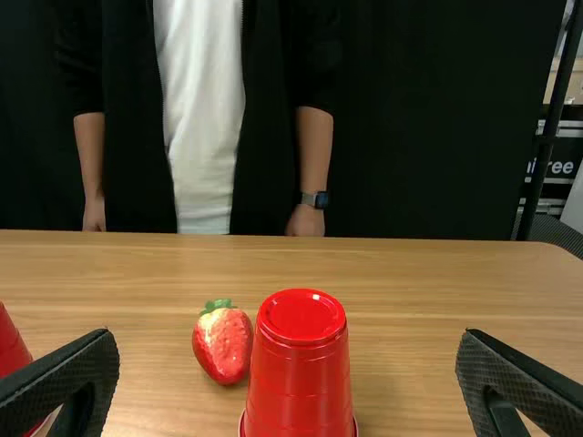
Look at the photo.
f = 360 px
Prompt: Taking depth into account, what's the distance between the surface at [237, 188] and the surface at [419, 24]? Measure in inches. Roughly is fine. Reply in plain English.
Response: 21 inches

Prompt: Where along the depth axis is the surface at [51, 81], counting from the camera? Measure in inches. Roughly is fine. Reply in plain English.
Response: Depth: 30 inches.

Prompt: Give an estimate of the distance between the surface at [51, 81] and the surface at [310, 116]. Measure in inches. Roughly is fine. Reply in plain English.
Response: My estimate is 23 inches.

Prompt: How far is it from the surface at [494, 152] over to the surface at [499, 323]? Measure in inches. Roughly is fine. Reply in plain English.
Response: About 23 inches apart.

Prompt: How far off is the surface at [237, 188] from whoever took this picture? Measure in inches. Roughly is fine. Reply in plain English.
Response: The surface at [237, 188] sits about 26 inches away.

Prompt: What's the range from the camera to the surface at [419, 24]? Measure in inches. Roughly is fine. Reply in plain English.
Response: That's 29 inches.

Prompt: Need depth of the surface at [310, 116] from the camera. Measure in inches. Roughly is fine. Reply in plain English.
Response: Somewhere near 26 inches.

